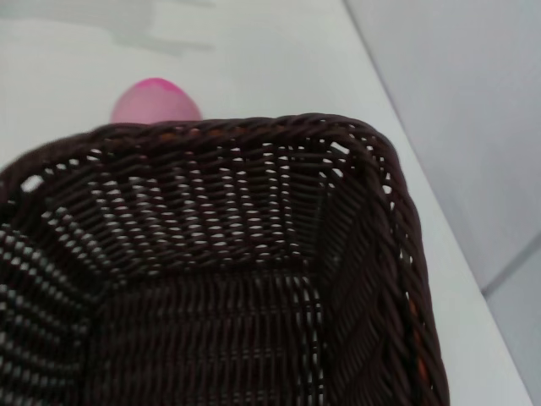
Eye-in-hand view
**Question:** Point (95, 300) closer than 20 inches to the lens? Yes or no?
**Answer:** Yes.

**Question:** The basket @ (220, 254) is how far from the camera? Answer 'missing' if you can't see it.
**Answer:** Approx. 14.4 inches.

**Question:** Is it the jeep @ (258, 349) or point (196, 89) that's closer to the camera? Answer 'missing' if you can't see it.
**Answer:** missing

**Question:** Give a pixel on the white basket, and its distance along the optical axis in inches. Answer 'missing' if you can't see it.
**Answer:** missing

